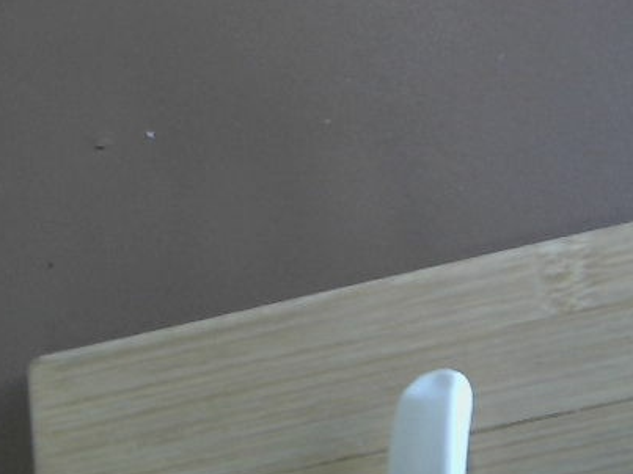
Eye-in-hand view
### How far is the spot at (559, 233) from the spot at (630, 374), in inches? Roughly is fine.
That's roughly 2 inches.

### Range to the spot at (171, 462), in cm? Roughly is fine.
Around 19 centimetres.

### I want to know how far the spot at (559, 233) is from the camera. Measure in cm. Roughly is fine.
Around 20 centimetres.

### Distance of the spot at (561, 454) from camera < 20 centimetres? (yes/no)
Yes

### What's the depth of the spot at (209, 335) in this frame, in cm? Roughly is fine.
19 centimetres, roughly.

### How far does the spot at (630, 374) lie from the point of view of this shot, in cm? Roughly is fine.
Estimated at 17 centimetres.

